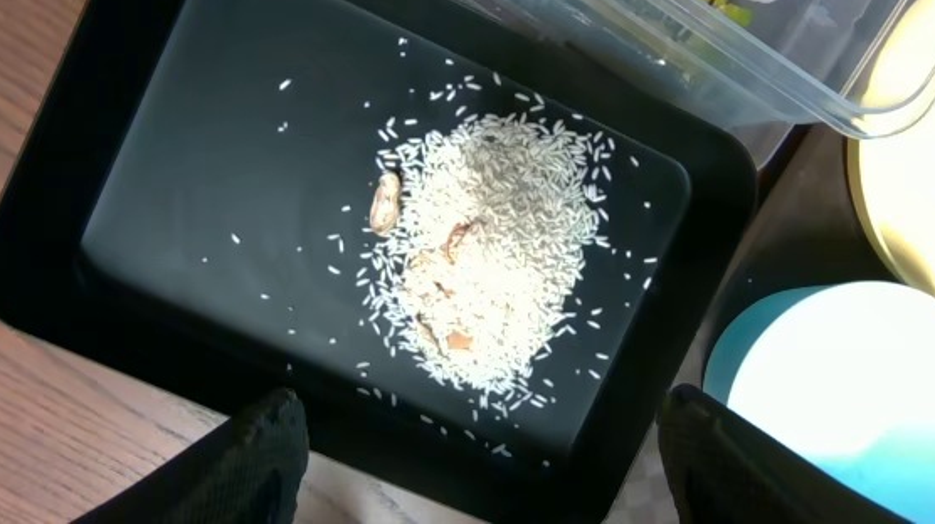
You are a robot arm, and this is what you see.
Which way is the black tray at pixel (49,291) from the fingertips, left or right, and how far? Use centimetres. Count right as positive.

-18.3

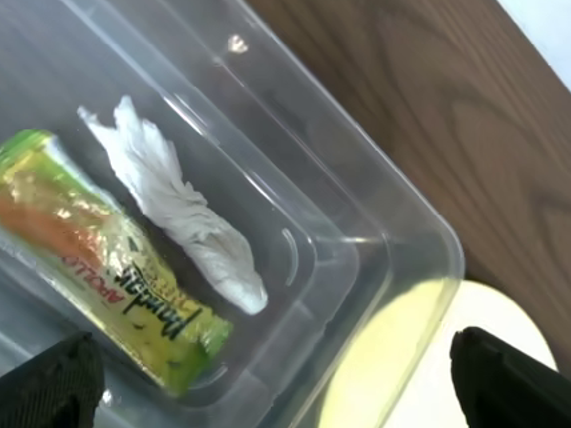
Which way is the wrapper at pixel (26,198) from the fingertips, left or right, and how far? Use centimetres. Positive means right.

-10.6

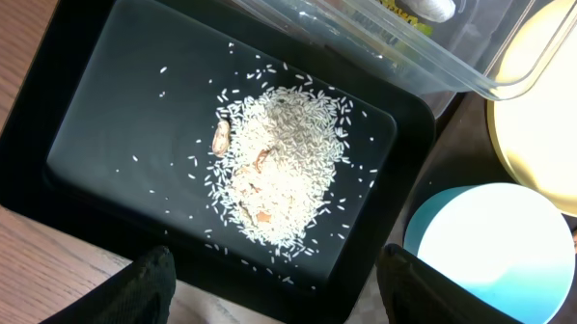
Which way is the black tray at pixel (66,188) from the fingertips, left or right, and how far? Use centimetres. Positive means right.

-16.4

